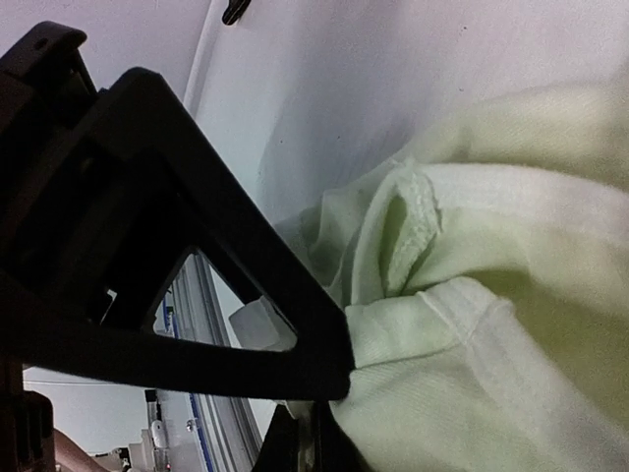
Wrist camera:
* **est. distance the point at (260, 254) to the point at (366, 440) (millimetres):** 48
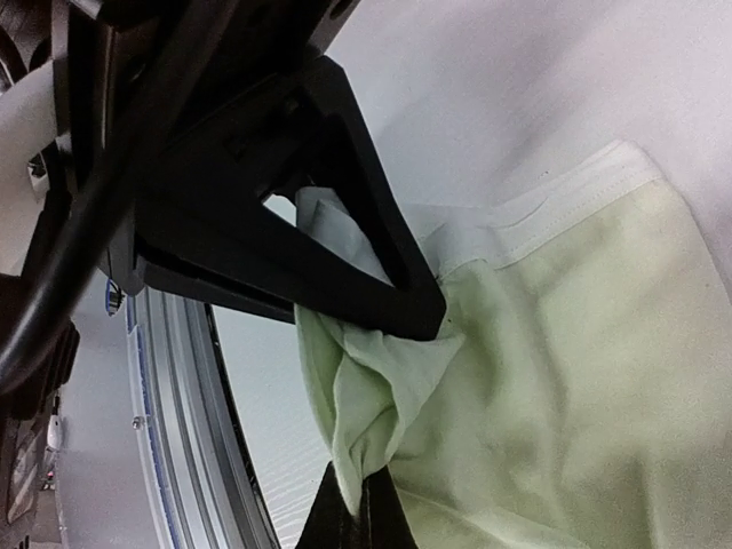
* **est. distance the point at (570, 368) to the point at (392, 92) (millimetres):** 160
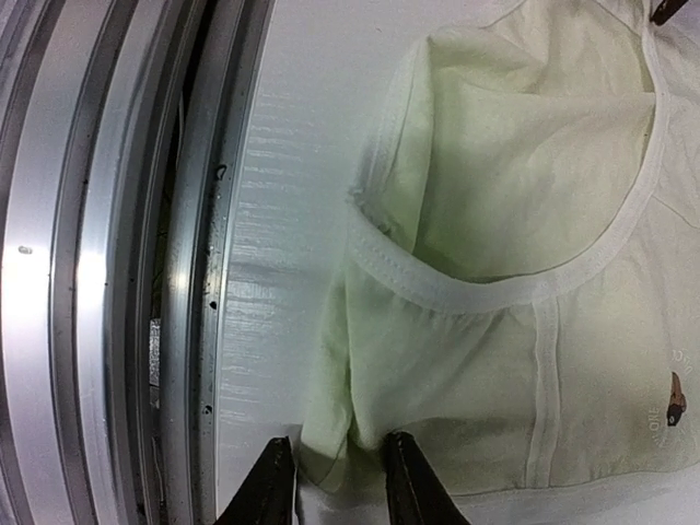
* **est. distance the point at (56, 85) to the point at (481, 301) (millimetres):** 135
